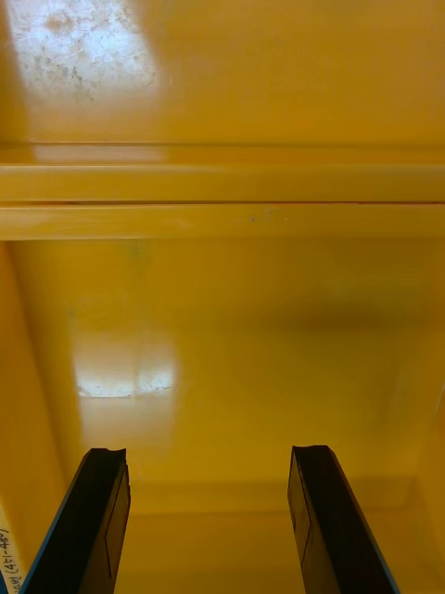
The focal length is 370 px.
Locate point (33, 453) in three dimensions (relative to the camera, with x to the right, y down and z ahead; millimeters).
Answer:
(-128, 118, 258)

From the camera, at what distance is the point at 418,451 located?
29.9 centimetres

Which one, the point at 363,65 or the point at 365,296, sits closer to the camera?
the point at 363,65

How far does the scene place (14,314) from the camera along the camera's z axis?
0.23 meters

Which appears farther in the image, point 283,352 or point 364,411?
point 364,411

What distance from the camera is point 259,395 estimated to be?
0.27m

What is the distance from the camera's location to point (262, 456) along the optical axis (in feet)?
0.97

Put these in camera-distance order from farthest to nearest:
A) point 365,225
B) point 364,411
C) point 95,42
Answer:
point 364,411
point 95,42
point 365,225

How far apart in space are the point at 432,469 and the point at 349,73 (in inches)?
11.84

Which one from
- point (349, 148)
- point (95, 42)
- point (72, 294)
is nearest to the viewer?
point (95, 42)

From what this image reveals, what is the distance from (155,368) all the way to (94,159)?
14.5cm

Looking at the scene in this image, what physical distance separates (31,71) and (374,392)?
300mm

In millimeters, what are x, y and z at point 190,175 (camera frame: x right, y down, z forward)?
(-9, -45, 146)

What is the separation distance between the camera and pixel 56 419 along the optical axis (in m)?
0.28

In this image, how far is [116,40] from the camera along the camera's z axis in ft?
0.59

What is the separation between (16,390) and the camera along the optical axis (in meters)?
0.23

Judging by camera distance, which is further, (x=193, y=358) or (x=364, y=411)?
(x=364, y=411)

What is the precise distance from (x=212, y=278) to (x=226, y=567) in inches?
9.47

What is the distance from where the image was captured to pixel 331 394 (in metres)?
0.27

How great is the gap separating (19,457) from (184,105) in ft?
0.80

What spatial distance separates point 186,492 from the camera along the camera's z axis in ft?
1.02

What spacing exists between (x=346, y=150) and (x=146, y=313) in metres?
0.15

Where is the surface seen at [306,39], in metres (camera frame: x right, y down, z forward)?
(0.047, -0.126, 0.183)
